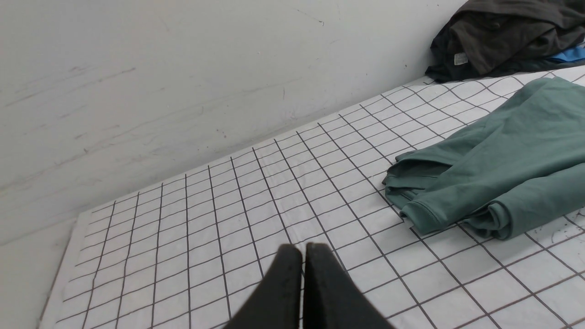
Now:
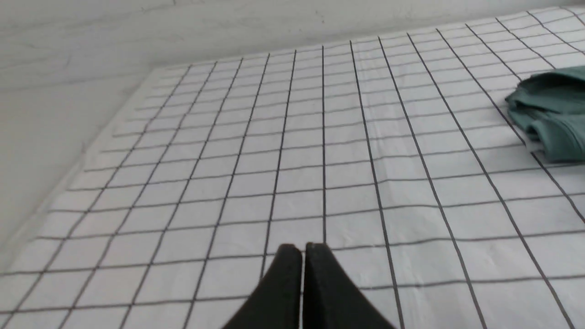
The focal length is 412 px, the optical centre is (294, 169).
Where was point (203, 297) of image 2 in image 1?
out of view
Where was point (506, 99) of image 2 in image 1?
[383, 183]
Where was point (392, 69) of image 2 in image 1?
[293, 170]
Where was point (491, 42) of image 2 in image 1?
[361, 128]
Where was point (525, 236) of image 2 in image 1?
[421, 303]
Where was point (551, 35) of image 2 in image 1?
[402, 114]
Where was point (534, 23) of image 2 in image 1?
[388, 104]
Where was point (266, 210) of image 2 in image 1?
out of view
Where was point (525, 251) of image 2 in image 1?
[424, 316]
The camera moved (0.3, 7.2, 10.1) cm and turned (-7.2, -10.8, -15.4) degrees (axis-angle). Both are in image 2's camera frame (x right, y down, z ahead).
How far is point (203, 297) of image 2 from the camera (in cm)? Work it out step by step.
Same point in image 1: out of view, so can't triangulate
Estimated depth ≈ 29.4 cm
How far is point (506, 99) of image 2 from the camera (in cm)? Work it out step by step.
Same point in image 1: (383, 183)
Lens distortion: small
With the camera's turn undone = (383, 183) rotated by (7.2, 10.8, 15.4) degrees = (468, 166)
Parallax in y = 166 - 99 = 67 px
Pixels from centre = 166 - 169 = -3 px
Depth = (focal length · move down - pixels from centre · move ahead) / parallax = (412 · 7.2 - (-3) · 10.1) / 67 = (2966.4 - (-30.3)) / 67 = 2996.7 / 67 = 44.7 cm
